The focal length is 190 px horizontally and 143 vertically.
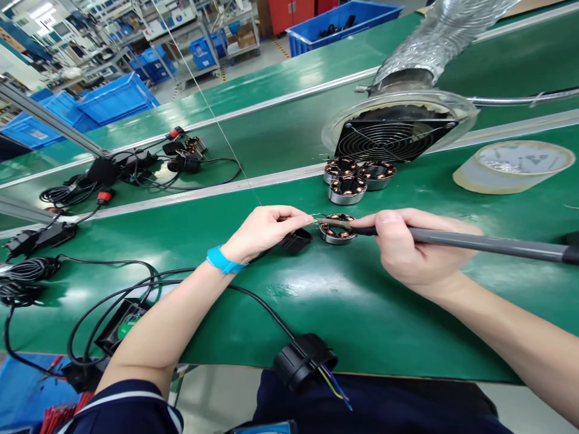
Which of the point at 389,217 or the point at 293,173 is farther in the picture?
the point at 293,173

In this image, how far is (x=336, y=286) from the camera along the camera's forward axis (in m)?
0.301

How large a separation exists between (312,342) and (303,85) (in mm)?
902

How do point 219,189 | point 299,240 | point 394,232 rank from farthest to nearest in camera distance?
1. point 219,189
2. point 299,240
3. point 394,232

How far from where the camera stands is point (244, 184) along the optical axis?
0.436 meters

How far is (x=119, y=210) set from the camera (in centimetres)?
43.4

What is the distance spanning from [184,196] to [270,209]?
308mm

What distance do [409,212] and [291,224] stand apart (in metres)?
0.118

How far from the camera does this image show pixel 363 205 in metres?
0.381

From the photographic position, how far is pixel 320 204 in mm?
385

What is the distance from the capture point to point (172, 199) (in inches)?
17.31

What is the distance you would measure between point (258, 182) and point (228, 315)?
0.345 metres

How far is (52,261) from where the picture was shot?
344 mm

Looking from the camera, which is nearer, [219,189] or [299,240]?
[299,240]

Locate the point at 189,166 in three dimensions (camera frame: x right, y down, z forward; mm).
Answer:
(-261, -179, 449)

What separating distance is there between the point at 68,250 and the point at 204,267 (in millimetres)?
524

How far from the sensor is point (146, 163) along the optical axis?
1.726ft

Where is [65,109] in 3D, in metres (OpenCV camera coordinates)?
(-1.433, -0.944, 0.890)

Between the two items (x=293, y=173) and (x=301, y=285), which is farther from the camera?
(x=293, y=173)

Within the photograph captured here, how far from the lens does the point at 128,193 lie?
1.602 ft

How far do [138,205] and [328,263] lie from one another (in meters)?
0.502

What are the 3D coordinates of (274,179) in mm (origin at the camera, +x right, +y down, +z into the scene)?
(-36, -112, 432)

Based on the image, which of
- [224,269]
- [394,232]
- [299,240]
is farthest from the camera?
[299,240]
